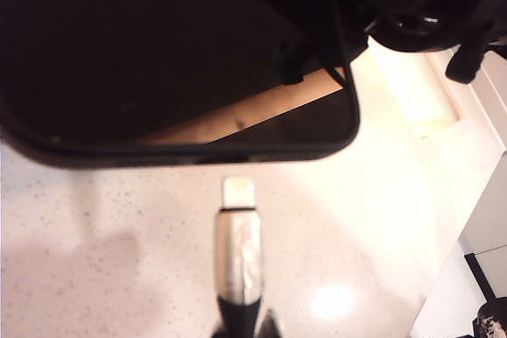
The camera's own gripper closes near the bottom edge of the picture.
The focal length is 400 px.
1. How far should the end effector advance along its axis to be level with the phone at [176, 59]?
17 millimeters
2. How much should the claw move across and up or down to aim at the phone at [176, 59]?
14 millimeters to the left, 58 millimeters up
